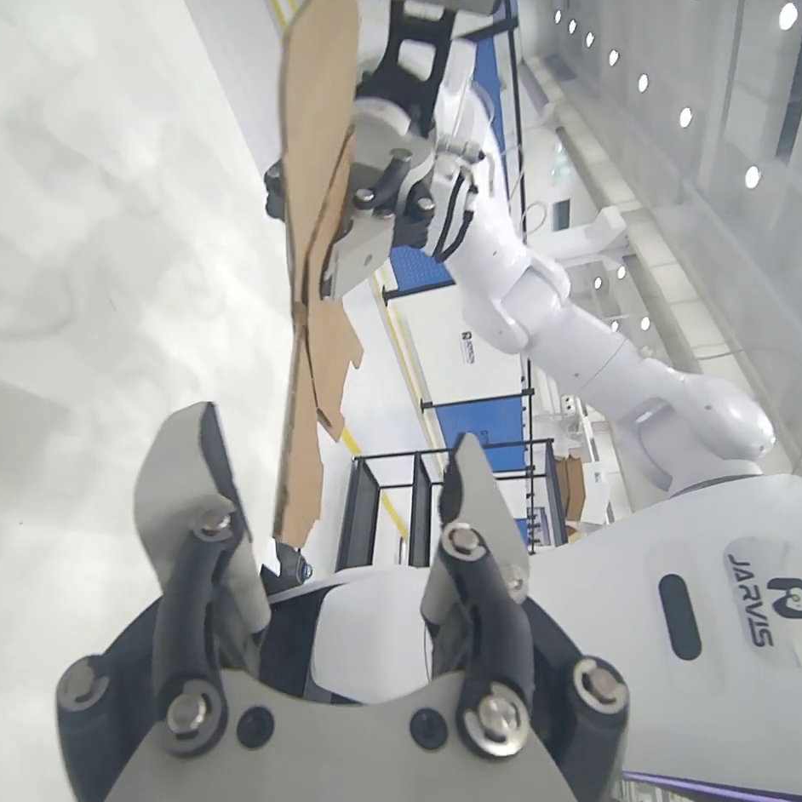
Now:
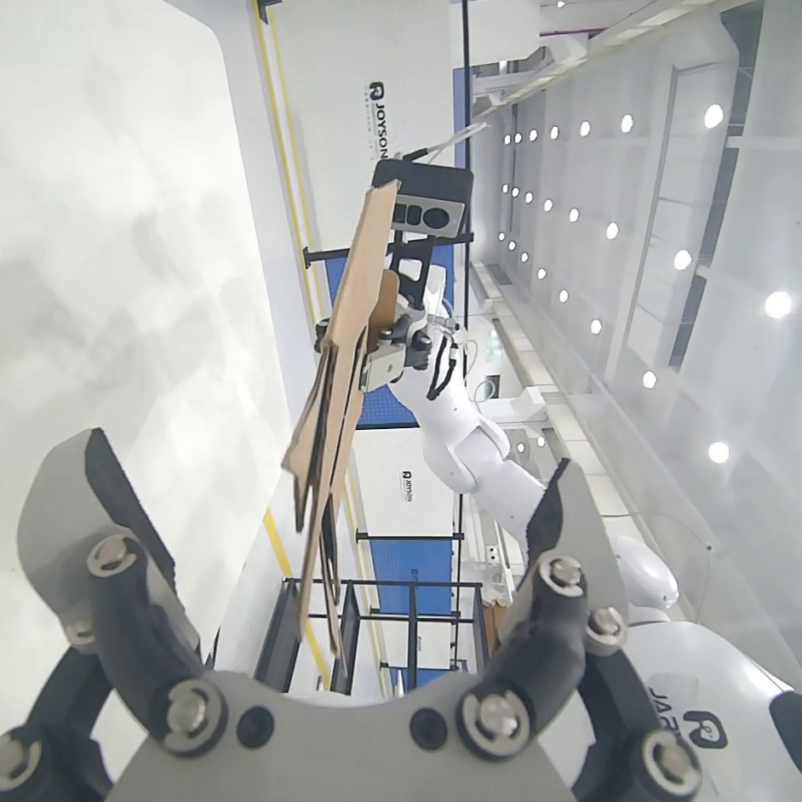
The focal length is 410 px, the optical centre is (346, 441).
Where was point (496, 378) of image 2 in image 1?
[566, 203]
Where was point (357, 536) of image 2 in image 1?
[422, 406]
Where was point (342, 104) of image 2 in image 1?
out of view
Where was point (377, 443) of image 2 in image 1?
[426, 307]
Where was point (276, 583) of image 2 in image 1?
[347, 462]
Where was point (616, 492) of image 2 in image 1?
[712, 321]
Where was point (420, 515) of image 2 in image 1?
[485, 376]
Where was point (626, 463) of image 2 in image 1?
[723, 285]
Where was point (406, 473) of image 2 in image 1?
[465, 334]
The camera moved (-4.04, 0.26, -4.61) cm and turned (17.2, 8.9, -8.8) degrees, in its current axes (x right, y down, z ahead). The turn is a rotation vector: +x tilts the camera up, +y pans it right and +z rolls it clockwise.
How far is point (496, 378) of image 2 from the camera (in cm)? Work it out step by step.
Same point in image 1: (566, 203)
Lens distortion: too large to triangulate
Depth by eye ≈ 628.2 cm
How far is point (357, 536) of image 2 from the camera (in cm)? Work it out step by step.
Same point in image 1: (422, 406)
Lens distortion: small
With the camera's turn undone = (422, 406) rotated by (-17.2, -8.9, 8.8) degrees = (353, 537)
Parallax in x = 353 − 357 = -4 px, too small to triangulate
Depth by eye ≈ 415.5 cm
